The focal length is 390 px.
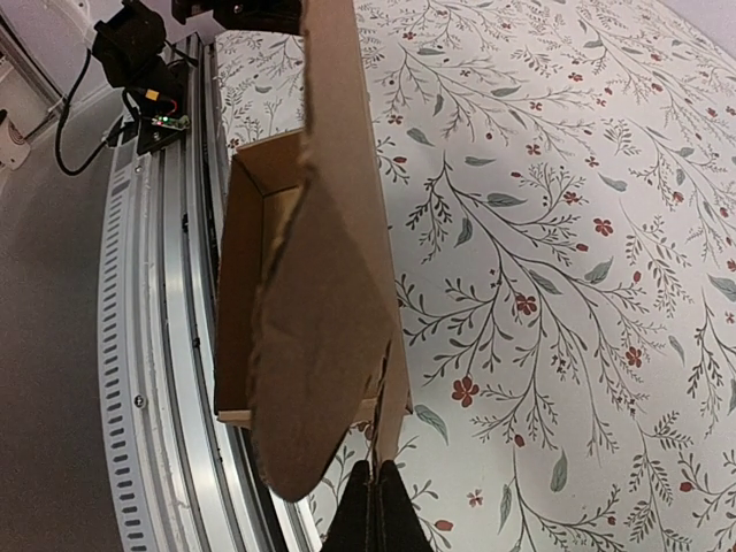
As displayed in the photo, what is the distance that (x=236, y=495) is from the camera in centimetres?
23.1

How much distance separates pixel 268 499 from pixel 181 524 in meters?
0.076

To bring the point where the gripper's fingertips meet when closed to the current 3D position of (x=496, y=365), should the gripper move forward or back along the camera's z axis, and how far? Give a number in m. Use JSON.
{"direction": "forward", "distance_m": 0.150}

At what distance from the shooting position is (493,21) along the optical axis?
16.50 inches

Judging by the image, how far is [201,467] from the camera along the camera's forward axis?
0.243 metres

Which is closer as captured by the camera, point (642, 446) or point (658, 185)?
point (642, 446)

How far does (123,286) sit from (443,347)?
0.296 m

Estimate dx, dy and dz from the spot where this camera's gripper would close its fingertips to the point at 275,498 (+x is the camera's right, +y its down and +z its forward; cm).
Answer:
(-6.4, 9.8, 13.6)

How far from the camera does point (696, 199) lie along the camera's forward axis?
0.862 ft

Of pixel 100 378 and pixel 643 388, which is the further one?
pixel 100 378

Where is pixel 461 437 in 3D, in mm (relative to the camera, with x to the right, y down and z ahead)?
(57, 102, 226)

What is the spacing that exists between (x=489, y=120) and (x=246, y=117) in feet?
0.855

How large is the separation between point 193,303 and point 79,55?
58.9cm

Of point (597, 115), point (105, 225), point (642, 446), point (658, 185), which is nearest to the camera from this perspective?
point (642, 446)

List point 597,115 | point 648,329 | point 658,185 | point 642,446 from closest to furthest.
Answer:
1. point 642,446
2. point 648,329
3. point 658,185
4. point 597,115

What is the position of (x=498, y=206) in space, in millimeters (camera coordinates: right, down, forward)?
(101, -53, 295)

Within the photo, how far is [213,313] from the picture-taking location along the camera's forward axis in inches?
11.83

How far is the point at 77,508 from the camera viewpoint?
0.770 feet

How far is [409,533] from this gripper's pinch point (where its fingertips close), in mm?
34

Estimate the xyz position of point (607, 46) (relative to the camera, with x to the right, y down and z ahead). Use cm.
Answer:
(29.7, -28.3, 37.0)

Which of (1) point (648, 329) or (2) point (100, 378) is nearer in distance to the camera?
(1) point (648, 329)

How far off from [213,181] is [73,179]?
0.273 metres

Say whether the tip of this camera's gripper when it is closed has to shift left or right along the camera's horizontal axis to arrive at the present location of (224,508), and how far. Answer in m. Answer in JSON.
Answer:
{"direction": "left", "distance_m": 0.102}

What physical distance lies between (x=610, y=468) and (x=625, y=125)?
308 millimetres

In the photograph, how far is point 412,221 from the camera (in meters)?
0.301

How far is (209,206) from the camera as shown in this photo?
356mm

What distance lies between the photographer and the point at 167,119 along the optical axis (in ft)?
1.343
